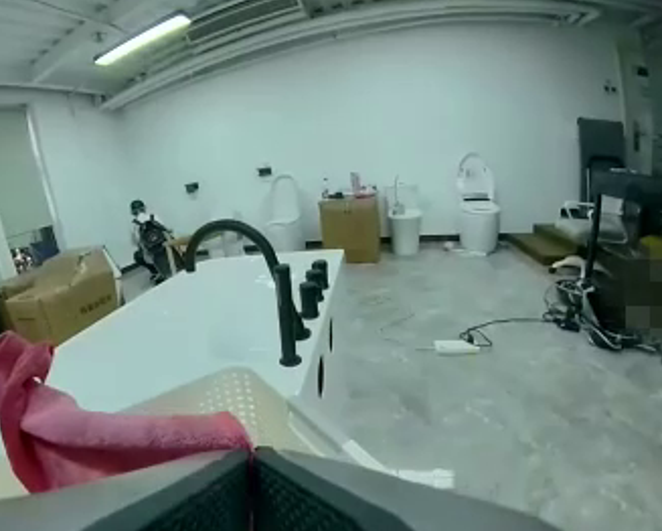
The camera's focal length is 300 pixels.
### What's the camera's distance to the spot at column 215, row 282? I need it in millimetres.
1188 mm

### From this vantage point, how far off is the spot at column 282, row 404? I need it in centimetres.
29.0 cm

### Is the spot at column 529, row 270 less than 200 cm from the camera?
no

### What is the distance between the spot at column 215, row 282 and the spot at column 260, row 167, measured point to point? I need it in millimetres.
3252 mm

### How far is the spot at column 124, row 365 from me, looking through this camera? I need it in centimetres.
60.0 cm

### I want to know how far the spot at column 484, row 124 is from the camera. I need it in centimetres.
356.7 cm

